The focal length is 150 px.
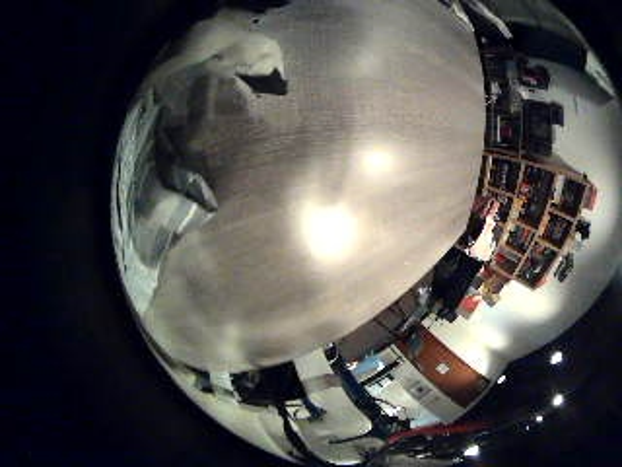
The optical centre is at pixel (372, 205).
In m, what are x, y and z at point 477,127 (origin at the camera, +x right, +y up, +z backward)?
(0.226, 0.170, -0.250)

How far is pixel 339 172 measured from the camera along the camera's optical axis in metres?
0.131

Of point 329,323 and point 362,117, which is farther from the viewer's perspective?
point 329,323

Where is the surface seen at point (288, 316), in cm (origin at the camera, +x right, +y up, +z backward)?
(-11.6, -15.1, -15.1)

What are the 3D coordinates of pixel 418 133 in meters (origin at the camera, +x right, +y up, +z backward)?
(0.057, 0.091, -0.167)

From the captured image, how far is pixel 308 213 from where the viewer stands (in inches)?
5.01

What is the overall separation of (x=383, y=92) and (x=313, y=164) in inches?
3.98

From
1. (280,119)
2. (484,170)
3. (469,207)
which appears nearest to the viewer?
(280,119)

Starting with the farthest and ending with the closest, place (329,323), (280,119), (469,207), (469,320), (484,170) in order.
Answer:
(469,320) > (484,170) > (469,207) > (329,323) > (280,119)

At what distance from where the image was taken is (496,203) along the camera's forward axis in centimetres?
101.5

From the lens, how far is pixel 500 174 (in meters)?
1.372

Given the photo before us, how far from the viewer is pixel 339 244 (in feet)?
0.517

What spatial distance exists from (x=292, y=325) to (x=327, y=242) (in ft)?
0.519

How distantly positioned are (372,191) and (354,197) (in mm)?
21

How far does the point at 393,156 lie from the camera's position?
15.8 cm

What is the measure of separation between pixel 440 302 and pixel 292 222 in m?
3.165

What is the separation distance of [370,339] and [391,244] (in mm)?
2987

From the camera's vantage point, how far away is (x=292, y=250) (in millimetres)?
130

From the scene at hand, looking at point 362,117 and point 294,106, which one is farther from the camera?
point 362,117

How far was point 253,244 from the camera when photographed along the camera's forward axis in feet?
0.348

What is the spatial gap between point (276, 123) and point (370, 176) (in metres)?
0.099

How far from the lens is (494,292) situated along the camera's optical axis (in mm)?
1601

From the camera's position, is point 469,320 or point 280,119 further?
point 469,320
